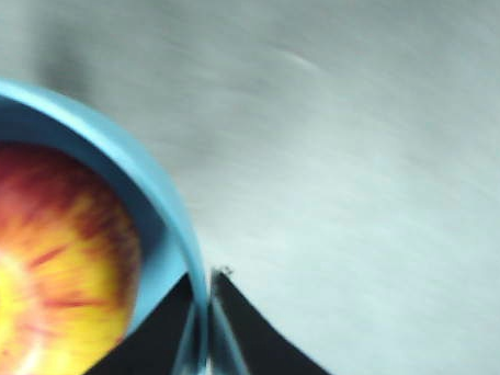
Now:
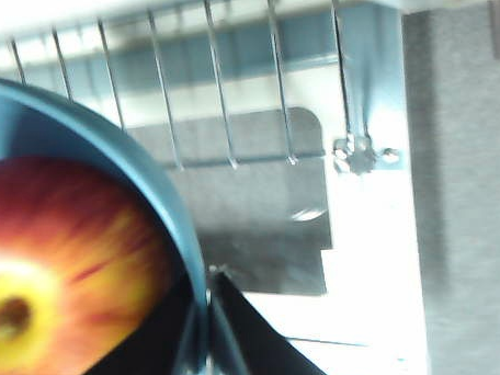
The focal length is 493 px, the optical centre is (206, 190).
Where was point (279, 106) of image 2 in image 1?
out of view
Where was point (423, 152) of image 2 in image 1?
out of view
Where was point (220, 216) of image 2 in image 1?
out of view
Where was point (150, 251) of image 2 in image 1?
moved
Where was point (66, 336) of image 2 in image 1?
moved
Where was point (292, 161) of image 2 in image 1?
out of view
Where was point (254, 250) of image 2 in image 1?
out of view
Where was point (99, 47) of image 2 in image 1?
out of view
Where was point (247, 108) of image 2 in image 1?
out of view
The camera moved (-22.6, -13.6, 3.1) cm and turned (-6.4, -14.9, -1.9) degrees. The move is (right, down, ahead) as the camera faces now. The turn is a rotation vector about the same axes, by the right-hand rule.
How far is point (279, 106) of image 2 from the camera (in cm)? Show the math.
In image 1: out of view, so can't triangulate
Depth ≈ 25.3 cm
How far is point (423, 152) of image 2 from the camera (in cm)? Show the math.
In image 1: out of view, so can't triangulate
Depth ≈ 23.2 cm
